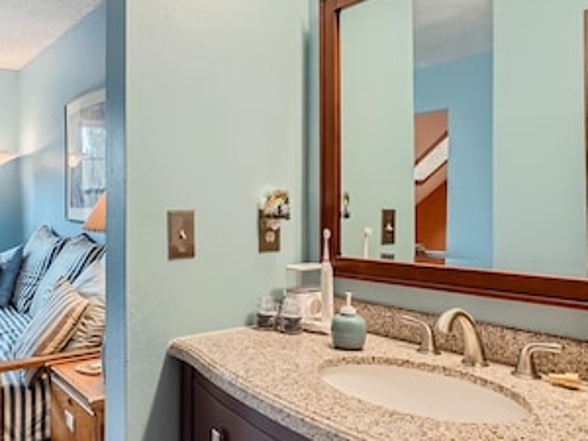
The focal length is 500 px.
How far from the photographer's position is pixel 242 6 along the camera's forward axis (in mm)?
1443

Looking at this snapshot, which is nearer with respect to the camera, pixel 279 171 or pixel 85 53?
pixel 279 171

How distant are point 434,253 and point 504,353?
0.28 m

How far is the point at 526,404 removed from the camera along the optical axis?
0.99m

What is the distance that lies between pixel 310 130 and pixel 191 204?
50 centimetres

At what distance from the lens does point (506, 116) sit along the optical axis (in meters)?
1.27

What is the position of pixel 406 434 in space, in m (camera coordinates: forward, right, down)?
(0.80, 0.16, 0.32)

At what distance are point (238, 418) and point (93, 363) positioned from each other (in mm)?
931

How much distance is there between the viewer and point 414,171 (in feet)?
4.74

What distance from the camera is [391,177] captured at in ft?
4.90

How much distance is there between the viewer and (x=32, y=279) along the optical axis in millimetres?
3154

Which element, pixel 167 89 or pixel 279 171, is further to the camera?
pixel 279 171

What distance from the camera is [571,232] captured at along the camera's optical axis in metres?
1.17

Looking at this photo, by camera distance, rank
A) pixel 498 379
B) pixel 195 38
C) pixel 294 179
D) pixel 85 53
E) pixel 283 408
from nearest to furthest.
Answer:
pixel 283 408
pixel 498 379
pixel 195 38
pixel 294 179
pixel 85 53

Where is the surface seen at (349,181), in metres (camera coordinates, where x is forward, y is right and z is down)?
(1.55, 0.15, -0.12)

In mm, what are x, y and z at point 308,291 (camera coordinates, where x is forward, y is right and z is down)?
(1460, 26, 200)

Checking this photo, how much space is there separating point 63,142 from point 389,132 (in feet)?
9.43

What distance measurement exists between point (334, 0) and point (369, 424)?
1203 millimetres

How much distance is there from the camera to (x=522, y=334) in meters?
1.20

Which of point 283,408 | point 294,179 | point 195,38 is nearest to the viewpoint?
point 283,408

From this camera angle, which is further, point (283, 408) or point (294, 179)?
point (294, 179)

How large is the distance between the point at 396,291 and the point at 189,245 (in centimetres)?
57

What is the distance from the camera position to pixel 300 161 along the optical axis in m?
1.62
